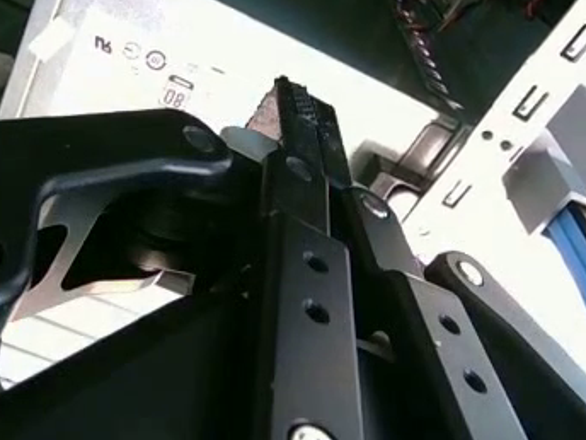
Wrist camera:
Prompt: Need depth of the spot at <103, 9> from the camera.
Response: 0.197 metres.

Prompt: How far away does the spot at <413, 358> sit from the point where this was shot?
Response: 0.088 metres.

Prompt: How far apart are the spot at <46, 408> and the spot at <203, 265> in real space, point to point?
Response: 0.052 metres.

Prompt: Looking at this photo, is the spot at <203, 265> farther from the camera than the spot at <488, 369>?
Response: Yes.

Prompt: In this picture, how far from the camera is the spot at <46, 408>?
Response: 0.064 metres.

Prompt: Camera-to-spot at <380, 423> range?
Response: 0.082 metres.

